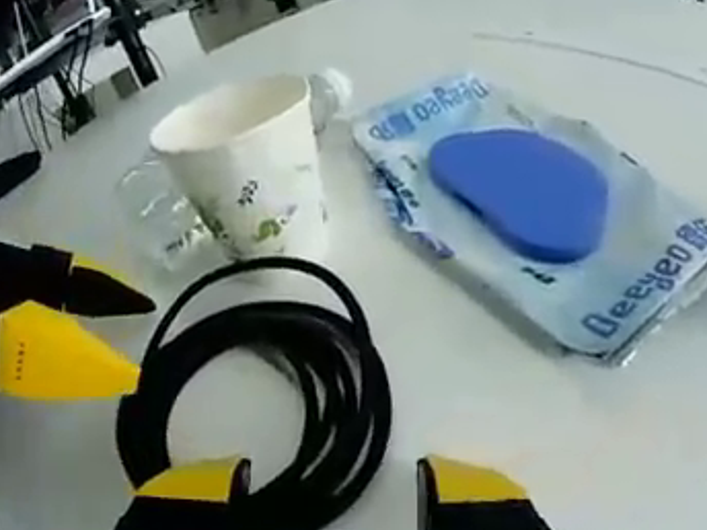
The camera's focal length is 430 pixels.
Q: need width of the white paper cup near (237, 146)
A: 0.057 m
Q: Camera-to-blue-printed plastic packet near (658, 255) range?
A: 0.135 m
